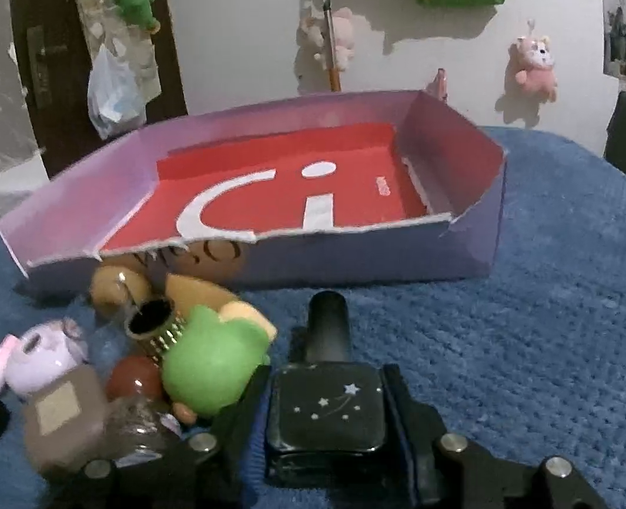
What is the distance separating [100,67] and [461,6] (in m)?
1.181

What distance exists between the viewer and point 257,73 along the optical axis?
1312mm

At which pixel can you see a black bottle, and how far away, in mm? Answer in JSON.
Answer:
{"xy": [325, 405], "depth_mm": 99}

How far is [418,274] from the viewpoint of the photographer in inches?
7.06

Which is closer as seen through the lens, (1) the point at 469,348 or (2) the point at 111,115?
(1) the point at 469,348

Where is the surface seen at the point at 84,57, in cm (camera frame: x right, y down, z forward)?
(-71.5, -63.2, 84.0)

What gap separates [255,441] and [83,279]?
17.3 centimetres

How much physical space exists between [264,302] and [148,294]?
0.065 meters

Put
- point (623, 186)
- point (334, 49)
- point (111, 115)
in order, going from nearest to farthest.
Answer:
1. point (623, 186)
2. point (111, 115)
3. point (334, 49)

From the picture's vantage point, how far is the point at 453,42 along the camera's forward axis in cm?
107.0

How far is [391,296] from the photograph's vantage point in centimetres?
17.8

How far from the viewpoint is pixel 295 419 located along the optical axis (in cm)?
9.6

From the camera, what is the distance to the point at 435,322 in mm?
156

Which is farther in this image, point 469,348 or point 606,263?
point 606,263

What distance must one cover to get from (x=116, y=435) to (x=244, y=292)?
10.3 cm

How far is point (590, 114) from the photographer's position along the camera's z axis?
1031 mm

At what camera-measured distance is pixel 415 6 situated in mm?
1025

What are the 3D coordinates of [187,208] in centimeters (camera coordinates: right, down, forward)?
(-11.1, -4.2, 30.3)
